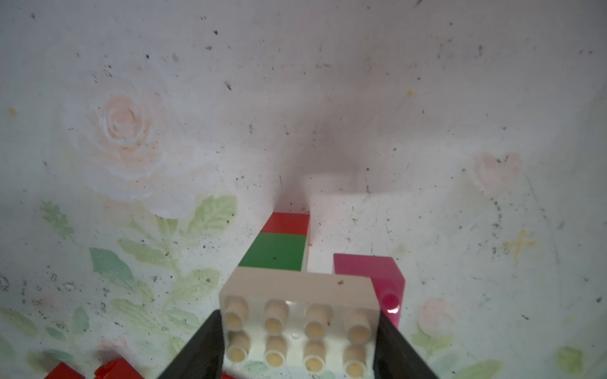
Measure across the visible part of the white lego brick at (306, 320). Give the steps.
Physical size: about 5.9 cm
Endpoints: (221, 311), (376, 329)
Apparent size = sqrt((376 - 221)^2 + (329 - 311)^2) = 156 px
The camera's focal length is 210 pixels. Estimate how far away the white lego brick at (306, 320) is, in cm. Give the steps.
Distance = focal length * physical size / apparent size = 210 * 5.9 / 156 = 7.9 cm
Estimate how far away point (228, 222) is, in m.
0.182
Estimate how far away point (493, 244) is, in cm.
17.7
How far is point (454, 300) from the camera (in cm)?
19.4
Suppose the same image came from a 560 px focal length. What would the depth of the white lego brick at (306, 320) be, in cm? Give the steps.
Distance = focal length * physical size / apparent size = 560 * 5.9 / 156 = 21.2 cm
